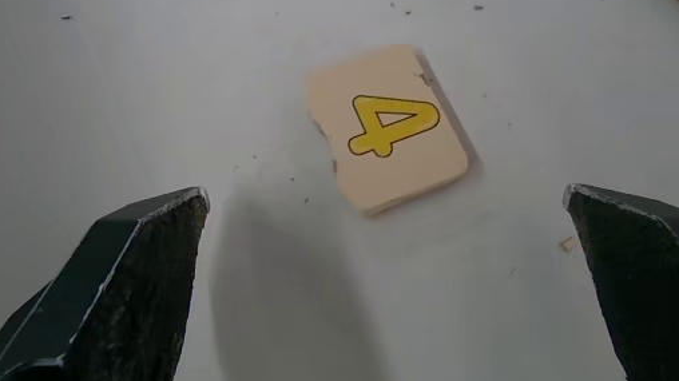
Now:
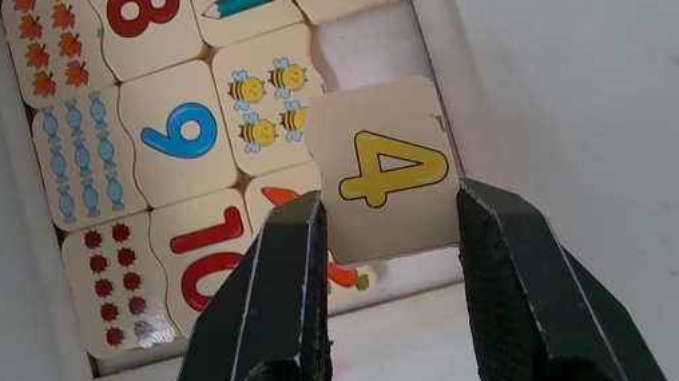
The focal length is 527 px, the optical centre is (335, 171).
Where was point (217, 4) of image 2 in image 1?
out of view
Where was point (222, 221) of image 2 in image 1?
out of view
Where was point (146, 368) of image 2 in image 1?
out of view
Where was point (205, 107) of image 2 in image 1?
out of view
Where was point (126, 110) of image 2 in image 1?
out of view
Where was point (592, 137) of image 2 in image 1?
out of view
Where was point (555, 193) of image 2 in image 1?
out of view
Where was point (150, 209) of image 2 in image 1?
out of view
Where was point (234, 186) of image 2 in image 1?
out of view
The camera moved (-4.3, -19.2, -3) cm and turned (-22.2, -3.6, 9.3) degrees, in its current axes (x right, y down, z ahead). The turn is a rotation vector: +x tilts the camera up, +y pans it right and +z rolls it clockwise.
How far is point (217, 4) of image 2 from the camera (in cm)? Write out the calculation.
Match in image 1: out of view, so can't triangulate
Estimated depth ~ 14.0 cm
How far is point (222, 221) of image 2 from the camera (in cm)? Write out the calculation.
Match in image 1: out of view, so can't triangulate
Estimated depth ~ 14.0 cm
